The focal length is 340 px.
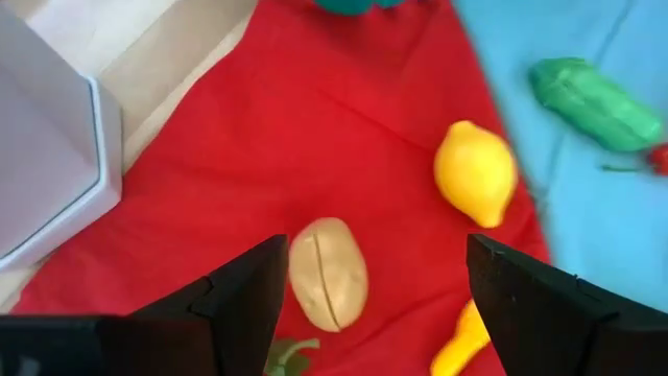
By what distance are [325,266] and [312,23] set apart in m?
0.167

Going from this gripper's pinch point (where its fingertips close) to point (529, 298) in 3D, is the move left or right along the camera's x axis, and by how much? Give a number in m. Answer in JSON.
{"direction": "right", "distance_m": 0.029}

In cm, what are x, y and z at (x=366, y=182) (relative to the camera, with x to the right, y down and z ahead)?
(1.8, -0.6, 20.8)

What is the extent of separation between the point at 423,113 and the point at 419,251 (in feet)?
0.298

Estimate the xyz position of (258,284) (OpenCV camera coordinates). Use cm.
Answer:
(-1.9, 2.2, 8.0)

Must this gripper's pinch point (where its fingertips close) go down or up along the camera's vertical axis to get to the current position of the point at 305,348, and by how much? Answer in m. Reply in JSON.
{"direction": "down", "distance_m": 0.065}

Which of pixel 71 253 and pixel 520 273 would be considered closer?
pixel 520 273

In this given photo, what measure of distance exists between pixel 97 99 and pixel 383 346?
0.680ft

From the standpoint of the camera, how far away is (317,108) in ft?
0.716

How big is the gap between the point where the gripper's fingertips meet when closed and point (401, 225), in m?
0.098

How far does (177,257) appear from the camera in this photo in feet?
0.609

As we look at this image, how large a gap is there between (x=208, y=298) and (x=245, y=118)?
0.162 metres

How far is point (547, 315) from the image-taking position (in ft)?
0.206

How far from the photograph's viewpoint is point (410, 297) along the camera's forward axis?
19.3cm

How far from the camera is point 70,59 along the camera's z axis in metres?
0.214

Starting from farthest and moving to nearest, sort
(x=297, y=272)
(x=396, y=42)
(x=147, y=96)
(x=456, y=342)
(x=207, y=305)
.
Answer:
(x=396, y=42) > (x=147, y=96) > (x=456, y=342) > (x=297, y=272) > (x=207, y=305)

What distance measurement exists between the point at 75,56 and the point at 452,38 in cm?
25.3

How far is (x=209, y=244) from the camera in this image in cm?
18.9

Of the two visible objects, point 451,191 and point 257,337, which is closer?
point 257,337

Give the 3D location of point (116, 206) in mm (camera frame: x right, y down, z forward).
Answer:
(-125, 8, 190)

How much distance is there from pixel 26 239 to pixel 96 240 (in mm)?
29

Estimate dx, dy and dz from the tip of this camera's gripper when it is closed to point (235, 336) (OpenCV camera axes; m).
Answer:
(-0.030, 0.010, -0.042)

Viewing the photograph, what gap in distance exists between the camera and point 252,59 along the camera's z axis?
0.221 metres

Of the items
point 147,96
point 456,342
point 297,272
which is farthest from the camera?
point 147,96

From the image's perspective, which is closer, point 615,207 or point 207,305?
point 207,305

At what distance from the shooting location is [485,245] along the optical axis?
9.2 centimetres

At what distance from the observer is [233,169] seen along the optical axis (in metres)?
0.200
